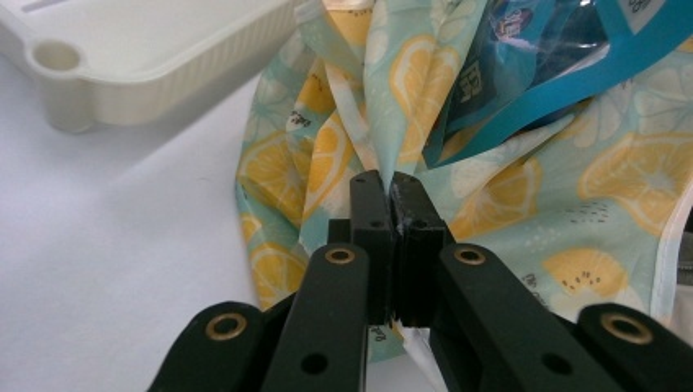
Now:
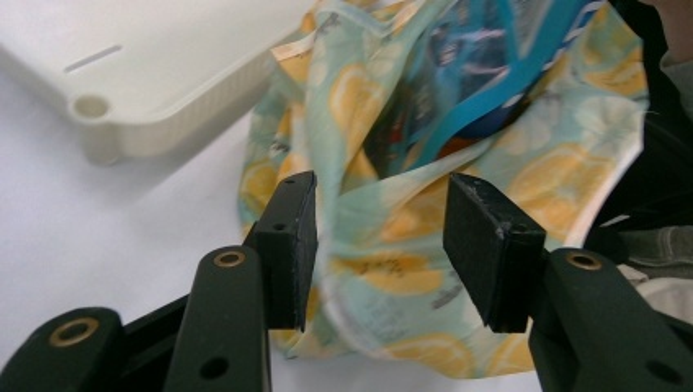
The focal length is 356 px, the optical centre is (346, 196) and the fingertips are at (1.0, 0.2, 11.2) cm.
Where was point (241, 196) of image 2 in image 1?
[239, 181]
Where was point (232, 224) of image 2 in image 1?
[229, 213]
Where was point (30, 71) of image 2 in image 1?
out of view
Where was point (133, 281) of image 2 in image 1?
[107, 279]
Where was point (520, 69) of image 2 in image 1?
[631, 47]
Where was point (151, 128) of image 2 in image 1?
[135, 89]
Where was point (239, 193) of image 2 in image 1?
[237, 177]
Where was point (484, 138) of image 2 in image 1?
[543, 126]
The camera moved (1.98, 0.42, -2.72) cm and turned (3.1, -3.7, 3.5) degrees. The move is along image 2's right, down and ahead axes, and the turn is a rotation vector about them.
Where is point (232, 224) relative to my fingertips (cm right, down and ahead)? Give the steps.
Same point in image 1: (229, 213)
Lens distortion: small
With the camera's turn undone = (229, 213) rotated by (-3.1, 3.7, -3.5) degrees = (255, 238)
Disparity in x = 255 - 232 = 23 px
Pixels from centre = 255 - 346 = -91 px
Depth = (focal length · move right - pixels from centre · move ahead) / disparity = (356 · 1.98 - (-91) · (-2.72)) / 23 = (704.88 - 247.52) / 23 = 457.36 / 23 = 19.9 cm
Right of the camera = (x - centre x) · depth / focal length = (232 - 346) · 19.9 / 356 = -6.4 cm
Down from the camera = (y - centre y) · depth / focal length = (224 - 196) · 19.9 / 356 = 1.6 cm
Offset = (right, down, depth) - fingertips = (-6.4, 1.6, 19.9) - (1.0, 0.2, 11.2) = (-7.4, 1.4, 8.7) cm
Between the fingers? no
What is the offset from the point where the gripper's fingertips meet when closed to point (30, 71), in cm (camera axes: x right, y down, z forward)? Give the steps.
Same point in image 1: out of view, so can't triangulate
Depth by eye ≈ 15.3 cm
Right of the camera = (x - centre x) · depth / focal length = (30 - 346) · 15.3 / 356 = -13.6 cm
Down from the camera = (y - centre y) · depth / focal length = (71 - 196) · 15.3 / 356 = -5.4 cm
Offset = (right, down, depth) - fingertips = (-13.6, -5.4, 15.3) - (1.0, 0.2, 11.2) = (-14.6, -5.6, 4.1) cm
Between the fingers? no
